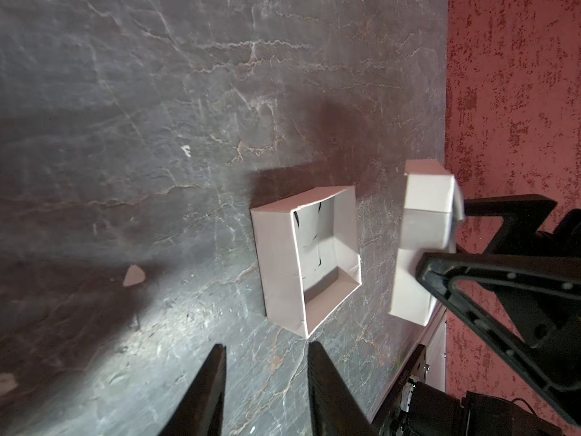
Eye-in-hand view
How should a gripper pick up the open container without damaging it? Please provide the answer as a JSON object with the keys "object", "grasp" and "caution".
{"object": "open pale box", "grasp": "pinch one of the thin side walls, with one finger inside and one outside", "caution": "use gentle force, as the thin walls may bend or crush"}
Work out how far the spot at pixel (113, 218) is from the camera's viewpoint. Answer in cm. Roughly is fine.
roughly 9 centimeters
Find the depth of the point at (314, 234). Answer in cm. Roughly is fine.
roughly 18 centimeters
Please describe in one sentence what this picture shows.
A small, open, pale box rests on a grey, marbled surface, while dark gripper fingers appear at the bottom edge and a black gripper holding a white object appears at the right, near a reddish wall.
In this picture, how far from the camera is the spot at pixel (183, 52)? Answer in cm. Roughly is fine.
roughly 11 centimeters
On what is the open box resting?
The open box is resting on a grey, marbled surface.
